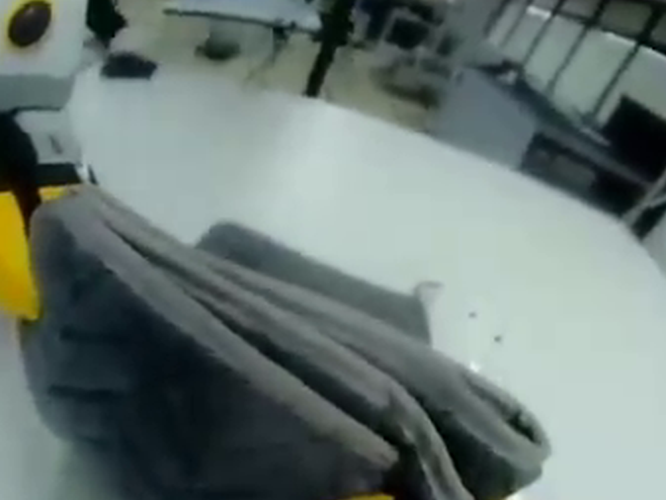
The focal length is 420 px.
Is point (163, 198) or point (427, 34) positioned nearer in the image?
point (163, 198)

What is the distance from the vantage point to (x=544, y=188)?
31.07 inches

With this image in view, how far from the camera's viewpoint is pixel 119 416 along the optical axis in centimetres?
13.9

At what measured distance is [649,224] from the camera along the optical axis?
2.149 m

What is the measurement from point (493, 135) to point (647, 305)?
76.65 inches

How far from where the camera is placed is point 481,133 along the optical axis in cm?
239.5

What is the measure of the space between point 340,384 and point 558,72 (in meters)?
5.543

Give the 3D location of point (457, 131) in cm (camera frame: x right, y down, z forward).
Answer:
(79.6, -81.2, 265.5)

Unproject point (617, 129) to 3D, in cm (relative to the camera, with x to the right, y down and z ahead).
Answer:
(245.8, -119.6, 304.9)

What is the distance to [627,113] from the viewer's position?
9.793 ft

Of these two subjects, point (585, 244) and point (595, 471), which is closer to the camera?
point (595, 471)

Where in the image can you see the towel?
(202, 392)

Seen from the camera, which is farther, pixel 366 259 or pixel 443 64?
pixel 443 64

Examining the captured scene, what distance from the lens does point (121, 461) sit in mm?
150

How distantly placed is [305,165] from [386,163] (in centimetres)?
13.7

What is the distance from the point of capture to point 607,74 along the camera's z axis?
3.576m

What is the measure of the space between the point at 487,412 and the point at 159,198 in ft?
1.131

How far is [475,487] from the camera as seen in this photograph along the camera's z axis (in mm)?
94
